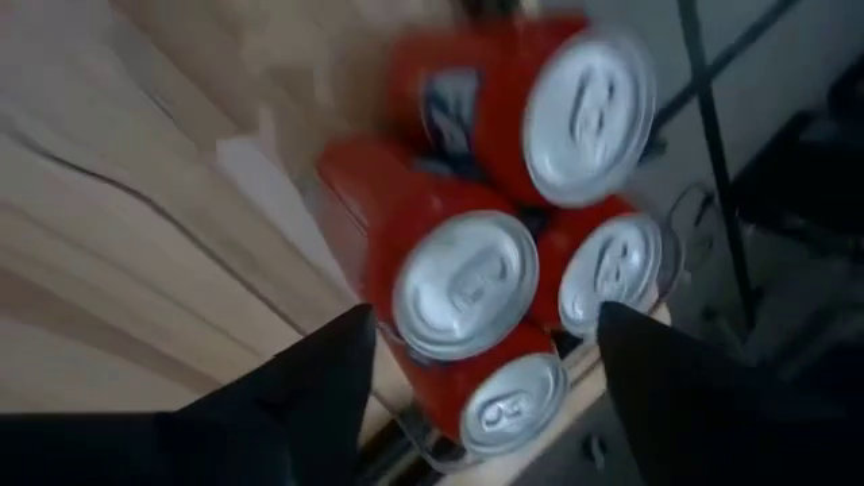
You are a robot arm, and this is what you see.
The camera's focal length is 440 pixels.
Q1. What gripper opening do I need for the red can near (442, 255), in cm?
A1. 5.2 cm.

